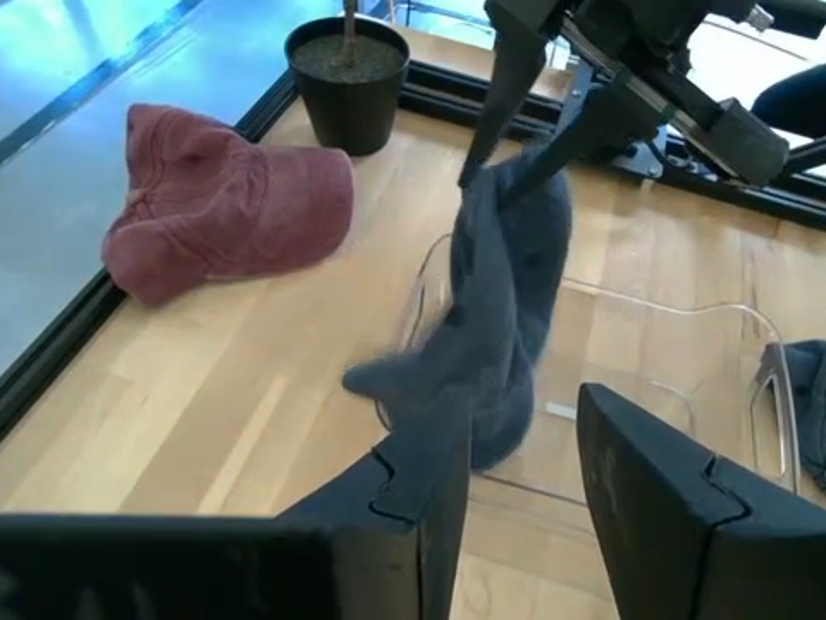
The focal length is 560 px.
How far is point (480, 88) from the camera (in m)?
0.69
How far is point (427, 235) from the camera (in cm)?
55.5
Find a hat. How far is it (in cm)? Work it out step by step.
Location: (238, 205)
Edges: (127, 199), (342, 241)
Size in pixels = sqrt((342 - 127)^2 + (241 - 199)^2) = 219 px
Physical size: about 19.4 cm
Distance from the camera = focal length * physical size / size in pixels = 560 * 19.4 / 219 = 49.6 cm
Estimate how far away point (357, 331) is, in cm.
47.7
